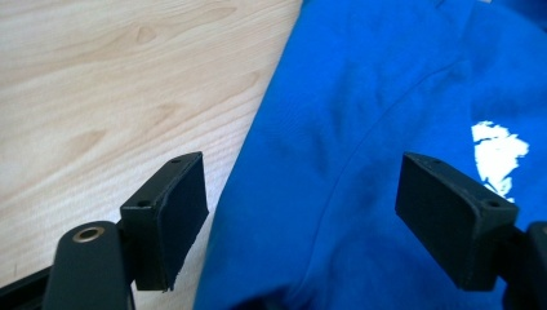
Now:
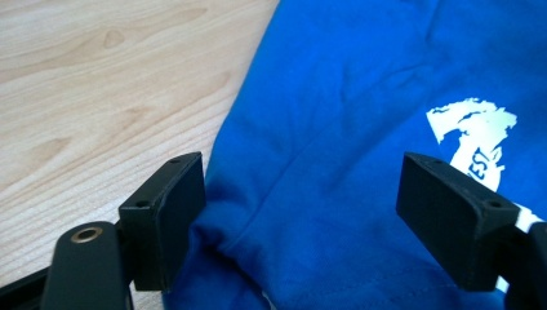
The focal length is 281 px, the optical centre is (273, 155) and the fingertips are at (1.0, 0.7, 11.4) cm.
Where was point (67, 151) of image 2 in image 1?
[103, 144]
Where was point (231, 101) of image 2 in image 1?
[259, 101]
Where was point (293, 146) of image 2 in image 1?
[323, 151]
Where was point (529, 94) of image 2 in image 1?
out of view
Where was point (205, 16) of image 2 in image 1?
[235, 15]
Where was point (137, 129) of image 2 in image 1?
[169, 125]
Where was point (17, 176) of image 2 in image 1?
[56, 166]
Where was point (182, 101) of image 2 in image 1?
[212, 99]
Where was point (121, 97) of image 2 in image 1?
[154, 93]
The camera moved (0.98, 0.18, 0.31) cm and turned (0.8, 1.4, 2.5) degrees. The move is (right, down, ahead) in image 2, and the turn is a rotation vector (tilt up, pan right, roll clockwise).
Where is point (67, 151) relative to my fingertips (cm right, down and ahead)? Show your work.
Same point in image 1: (103, 144)
Lens distortion: small
With the camera's turn undone = (103, 144) rotated by (-0.8, -1.4, -2.5) degrees = (93, 155)
Disparity in x = 93 − 67 = 26 px
Pixels from centre = 93 − 273 = -180 px
Depth = (focal length × move right − pixels from centre × move ahead) ÷ disparity = (281 × 0.98 − (-180) × 0.31) ÷ 26 = (275.38 − (-55.8)) ÷ 26 = 331.18 ÷ 26 = 12.7 cm
Right of the camera = (x − centre x) × depth ÷ focal length = (67 − 273) × 12.7 ÷ 281 = -9.3 cm
Down from the camera = (y − centre y) × depth ÷ focal length = (151 − 155) × 12.7 ÷ 281 = -0.2 cm
Offset = (right, down, depth) − fingertips = (-9.3, -0.2, 12.7) − (1.0, 0.7, 11.4) = (-10.3, -0.9, 1.3) cm
Between the fingers? no
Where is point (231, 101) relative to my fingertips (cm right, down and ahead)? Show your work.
Same point in image 1: (259, 101)
Lens distortion: small
With the camera's turn undone = (259, 101) rotated by (-0.8, -1.4, -2.5) degrees = (250, 106)
Disparity in x = 250 − 231 = 19 px
Pixels from centre = 250 − 273 = -23 px
Depth = (focal length × move right − pixels from centre × move ahead) ÷ disparity = (281 × 0.98 − (-23) × 0.31) ÷ 19 = (275.38 − (-7.13)) ÷ 19 = 282.51 ÷ 19 = 14.9 cm
Right of the camera = (x − centre x) × depth ÷ focal length = (231 − 273) × 14.9 ÷ 281 = -2.2 cm
Down from the camera = (y − centre y) × depth ÷ focal length = (101 − 155) × 14.9 ÷ 281 = -2.9 cm
Offset = (right, down, depth) − fingertips = (-2.2, -2.9, 14.9) − (1.0, 0.7, 11.4) = (-3.2, -3.6, 3.5) cm
Between the fingers? no
